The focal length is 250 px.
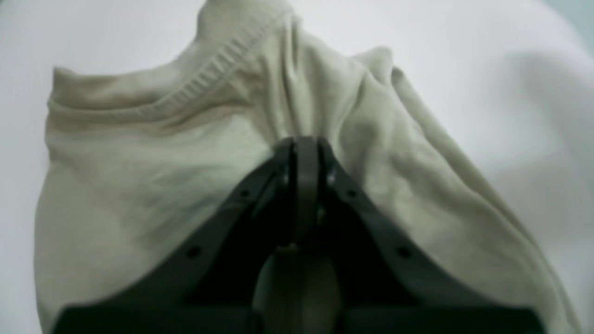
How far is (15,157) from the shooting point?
16.6 centimetres

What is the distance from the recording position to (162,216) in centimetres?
12.6

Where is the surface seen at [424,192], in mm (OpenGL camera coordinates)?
(59, -11, -122)

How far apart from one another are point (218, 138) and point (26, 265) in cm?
12.7

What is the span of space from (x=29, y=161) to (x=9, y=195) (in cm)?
2.4

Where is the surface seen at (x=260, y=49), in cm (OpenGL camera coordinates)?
(-2.2, 6.4, -13.5)

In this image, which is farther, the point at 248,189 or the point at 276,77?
the point at 276,77

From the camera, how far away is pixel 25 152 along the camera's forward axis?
0.17m

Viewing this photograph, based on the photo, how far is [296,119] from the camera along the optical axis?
0.424 feet

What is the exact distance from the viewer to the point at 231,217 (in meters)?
0.07

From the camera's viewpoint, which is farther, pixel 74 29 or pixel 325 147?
pixel 74 29

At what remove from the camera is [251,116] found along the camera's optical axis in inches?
5.43

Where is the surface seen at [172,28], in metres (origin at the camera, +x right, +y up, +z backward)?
(-0.093, 0.102, -0.181)

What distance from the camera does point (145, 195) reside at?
0.13 meters

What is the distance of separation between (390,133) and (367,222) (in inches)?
2.69

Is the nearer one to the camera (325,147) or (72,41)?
(325,147)

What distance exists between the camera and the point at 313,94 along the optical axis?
13.3 centimetres

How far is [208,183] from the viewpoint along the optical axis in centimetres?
12.6

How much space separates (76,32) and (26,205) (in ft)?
0.48

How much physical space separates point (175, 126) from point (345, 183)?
0.10 m

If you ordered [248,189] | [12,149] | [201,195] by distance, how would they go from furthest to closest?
[12,149], [201,195], [248,189]

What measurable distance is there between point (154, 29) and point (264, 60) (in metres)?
0.11

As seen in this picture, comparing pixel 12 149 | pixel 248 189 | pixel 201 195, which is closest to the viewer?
pixel 248 189
